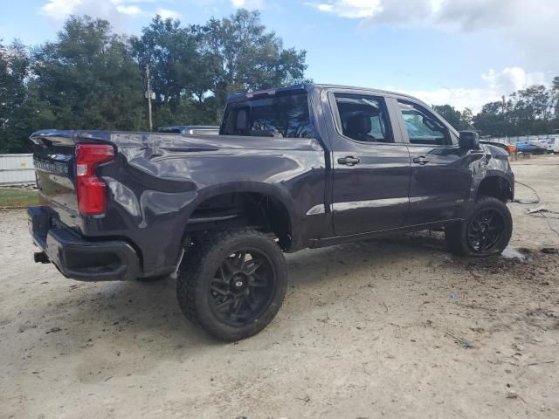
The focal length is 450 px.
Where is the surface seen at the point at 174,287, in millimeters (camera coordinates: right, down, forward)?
(-1082, 803, 4637)

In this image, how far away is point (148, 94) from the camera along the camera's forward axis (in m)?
44.7

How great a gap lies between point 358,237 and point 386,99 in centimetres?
145

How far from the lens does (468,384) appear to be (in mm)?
2760

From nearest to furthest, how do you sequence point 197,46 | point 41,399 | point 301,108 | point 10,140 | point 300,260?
point 41,399, point 301,108, point 300,260, point 10,140, point 197,46

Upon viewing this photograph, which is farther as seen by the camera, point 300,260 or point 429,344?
point 300,260

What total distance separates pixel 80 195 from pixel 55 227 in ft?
3.16

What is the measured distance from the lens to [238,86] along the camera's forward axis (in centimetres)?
4931

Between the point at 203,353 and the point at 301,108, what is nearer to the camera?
the point at 203,353

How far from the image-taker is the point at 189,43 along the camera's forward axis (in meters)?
51.1

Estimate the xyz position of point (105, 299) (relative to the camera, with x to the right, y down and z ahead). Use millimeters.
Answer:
(-1679, 871, 4348)

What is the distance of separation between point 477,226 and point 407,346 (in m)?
2.74

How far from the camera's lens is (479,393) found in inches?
105

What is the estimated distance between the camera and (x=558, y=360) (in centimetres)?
300

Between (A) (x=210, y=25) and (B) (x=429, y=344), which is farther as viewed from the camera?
(A) (x=210, y=25)

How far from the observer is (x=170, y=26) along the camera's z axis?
52688mm

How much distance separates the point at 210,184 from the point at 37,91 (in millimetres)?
40694

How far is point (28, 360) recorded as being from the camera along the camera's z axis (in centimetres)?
322

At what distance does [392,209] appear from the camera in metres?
4.40

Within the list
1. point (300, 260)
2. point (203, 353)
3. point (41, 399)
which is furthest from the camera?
point (300, 260)

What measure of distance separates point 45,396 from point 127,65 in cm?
4554

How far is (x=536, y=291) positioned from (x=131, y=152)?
3.85 meters

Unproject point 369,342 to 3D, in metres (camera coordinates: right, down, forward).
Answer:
(0.67, 0.99, 3.34)
